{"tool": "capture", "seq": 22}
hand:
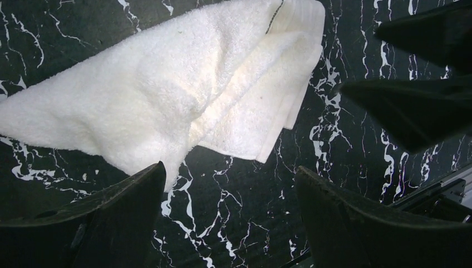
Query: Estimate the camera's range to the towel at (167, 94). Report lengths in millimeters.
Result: 203 mm
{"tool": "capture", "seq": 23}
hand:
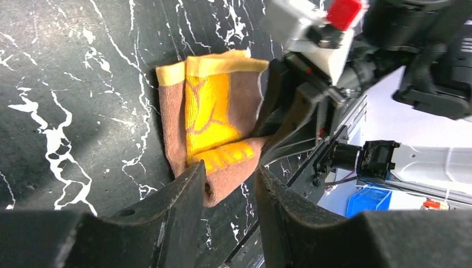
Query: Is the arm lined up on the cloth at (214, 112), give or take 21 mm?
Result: No
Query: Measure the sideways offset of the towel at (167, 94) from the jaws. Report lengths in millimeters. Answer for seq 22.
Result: 53 mm to the left
